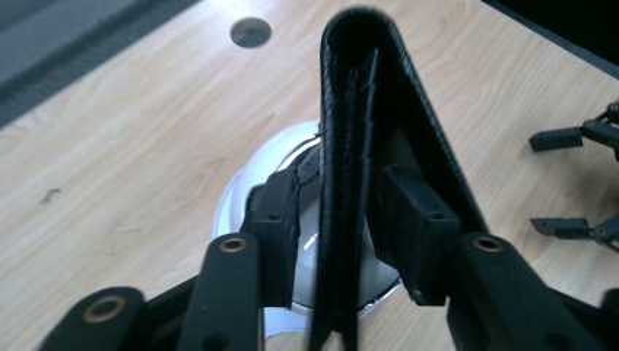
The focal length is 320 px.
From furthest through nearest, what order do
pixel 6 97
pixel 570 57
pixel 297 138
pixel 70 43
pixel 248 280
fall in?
pixel 70 43, pixel 6 97, pixel 570 57, pixel 297 138, pixel 248 280

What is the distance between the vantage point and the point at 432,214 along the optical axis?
0.075m

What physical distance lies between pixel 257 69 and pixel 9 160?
0.863 feet

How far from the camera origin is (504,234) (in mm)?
294

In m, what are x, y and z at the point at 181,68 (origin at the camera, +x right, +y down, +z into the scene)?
(-0.145, -0.122, 0.357)

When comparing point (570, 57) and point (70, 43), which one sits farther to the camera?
point (70, 43)

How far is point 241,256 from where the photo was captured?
0.069 meters

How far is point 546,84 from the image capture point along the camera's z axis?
1.190 feet

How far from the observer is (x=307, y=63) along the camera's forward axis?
14.31 inches

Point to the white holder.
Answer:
(228, 208)

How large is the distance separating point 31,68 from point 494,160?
1397mm

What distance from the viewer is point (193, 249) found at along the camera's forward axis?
0.281m

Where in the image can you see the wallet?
(358,163)

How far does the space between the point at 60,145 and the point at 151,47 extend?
0.145 m

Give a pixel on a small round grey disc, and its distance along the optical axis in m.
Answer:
(250, 29), 0.381 m

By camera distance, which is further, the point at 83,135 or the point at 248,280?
the point at 83,135

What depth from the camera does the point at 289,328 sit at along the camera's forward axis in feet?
0.813

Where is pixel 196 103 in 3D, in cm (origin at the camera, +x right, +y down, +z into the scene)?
(-12.2, -7.8, 33.9)

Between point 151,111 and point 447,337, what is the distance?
1.160ft

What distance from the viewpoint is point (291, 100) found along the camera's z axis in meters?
0.344
